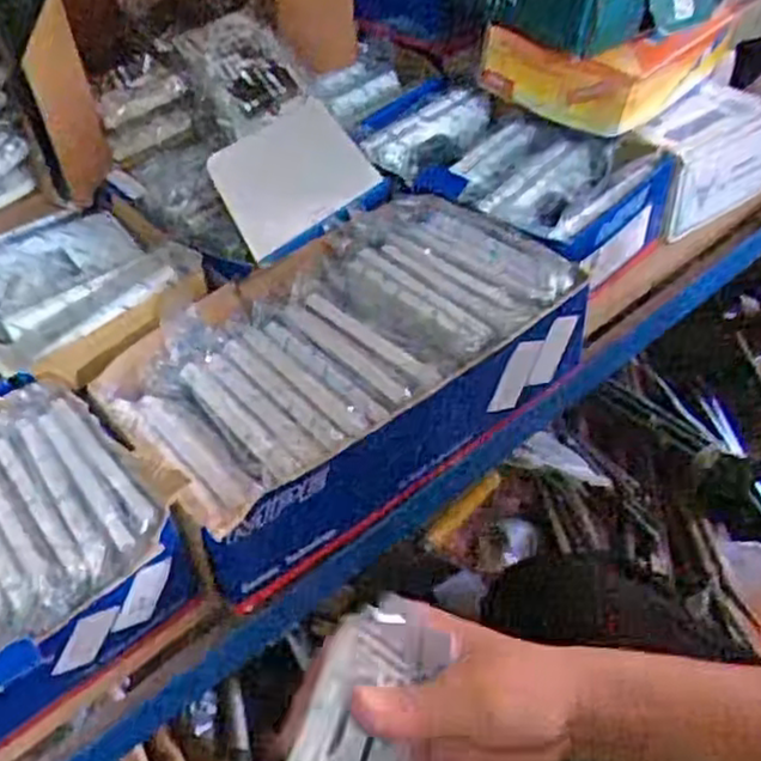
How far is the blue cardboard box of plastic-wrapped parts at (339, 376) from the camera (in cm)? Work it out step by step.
Opposite edges: (180, 503), (552, 249)
Actual span ≈ 28.9 cm
Span in the image = √((552 - 180)² + (503 - 249)²) = 450 px
Focal length ≈ 860 px
Distance from the camera = focal length × actual span / span in the image = 860 × 28.9 / 450 = 55.2 cm
